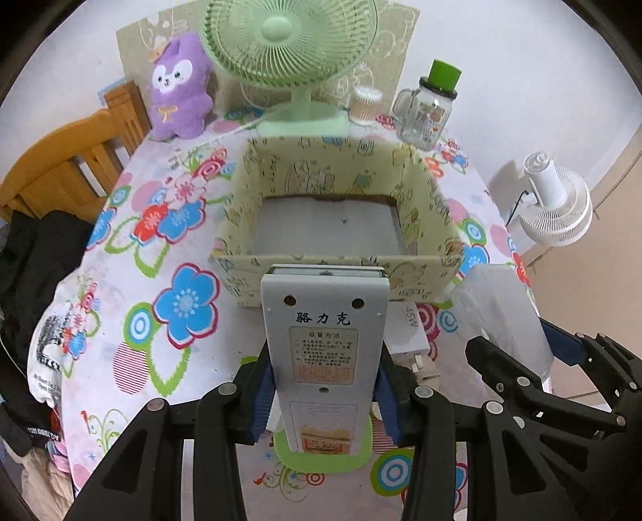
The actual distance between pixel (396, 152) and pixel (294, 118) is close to 24 centimetres.
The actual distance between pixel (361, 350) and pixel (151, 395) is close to 24 centimetres.
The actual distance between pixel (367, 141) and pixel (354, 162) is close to 3 centimetres.
